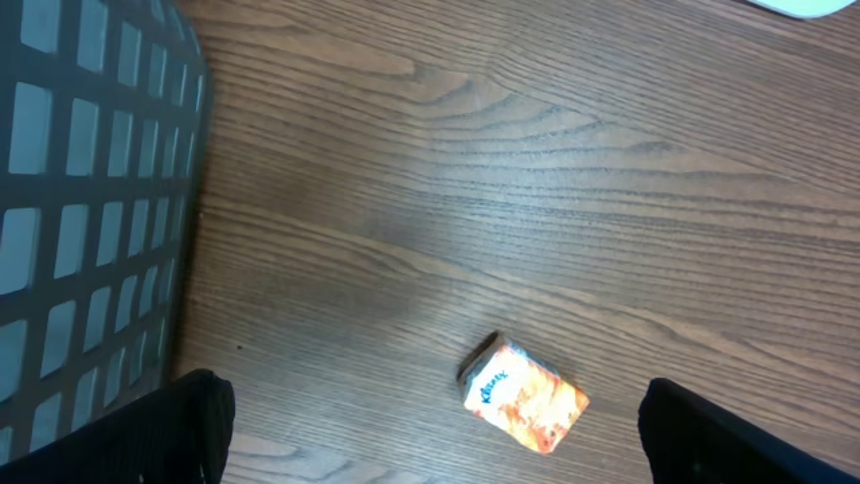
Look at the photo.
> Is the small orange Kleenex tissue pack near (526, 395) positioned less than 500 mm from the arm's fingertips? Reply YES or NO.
YES
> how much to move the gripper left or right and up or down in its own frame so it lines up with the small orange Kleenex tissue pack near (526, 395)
right 64 mm and down 149 mm
